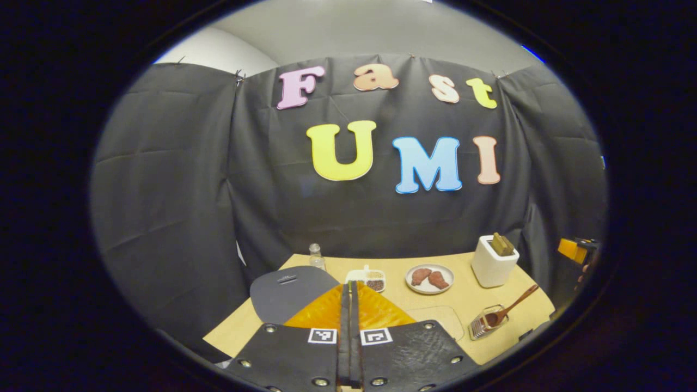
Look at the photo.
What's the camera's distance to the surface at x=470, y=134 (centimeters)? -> Around 74.4cm.
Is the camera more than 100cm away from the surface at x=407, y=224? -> no
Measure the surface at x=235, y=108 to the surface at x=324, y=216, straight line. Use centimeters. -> approx 101.8cm
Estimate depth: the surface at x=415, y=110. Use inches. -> I'd say 29.8in.
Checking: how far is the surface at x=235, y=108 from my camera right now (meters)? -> The surface at x=235, y=108 sits about 0.818m away.
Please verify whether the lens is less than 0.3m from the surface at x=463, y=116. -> no
